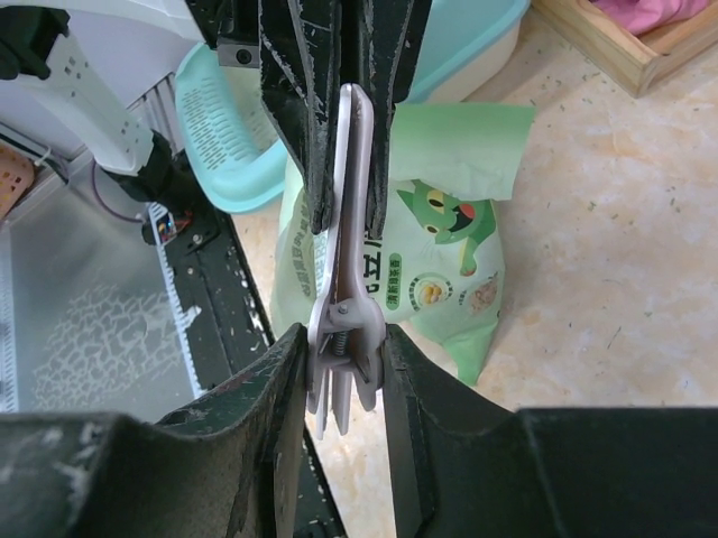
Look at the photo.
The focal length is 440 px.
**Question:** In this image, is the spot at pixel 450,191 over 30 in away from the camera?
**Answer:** Nope.

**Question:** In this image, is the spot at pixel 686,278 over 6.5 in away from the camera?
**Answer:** Yep.

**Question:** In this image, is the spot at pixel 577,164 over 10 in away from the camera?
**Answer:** Yep.

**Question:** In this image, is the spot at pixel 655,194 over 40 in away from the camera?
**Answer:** Nope.

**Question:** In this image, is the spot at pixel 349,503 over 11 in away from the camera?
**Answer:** Yep.

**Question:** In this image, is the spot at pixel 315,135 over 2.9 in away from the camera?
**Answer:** Yep.

